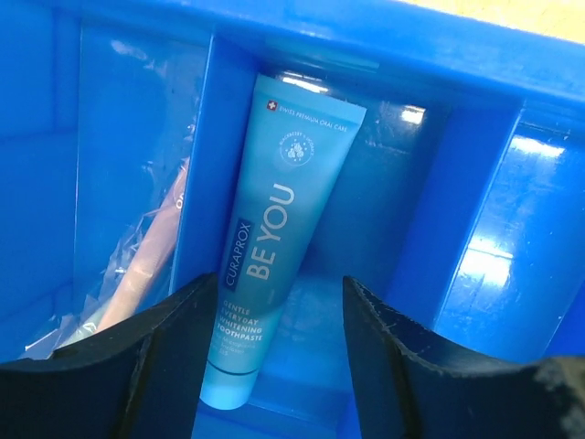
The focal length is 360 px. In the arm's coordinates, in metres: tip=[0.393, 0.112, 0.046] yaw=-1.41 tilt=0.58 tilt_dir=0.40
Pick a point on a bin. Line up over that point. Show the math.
Bin: pixel (455, 208)
Spot straight below the gripper: (280, 277)
Offset right in the picture ~ 0.062 m
Offset up in the picture ~ 0.038 m
Picture right, in the arm's axes = (cos(yaw), sin(yaw)) = (cos(-1.41), sin(-1.41)) = (0.160, -0.987)
Picture up, in the arm's axes = (-sin(yaw), cos(yaw)) = (0.987, 0.160)
Move = offset right * picture right + offset up * picture up = 0.062 * (0.160, -0.987) + 0.038 * (0.987, 0.160) = (0.047, -0.055) m
New position = tip + move = (0.393, 0.112) + (0.047, -0.055) = (0.440, 0.057) m
Length of the move = sqrt(0.047**2 + (-0.055)**2) = 0.072 m
Lined up before moving (within 0.02 m)? 0.072 >= 0.02, so no
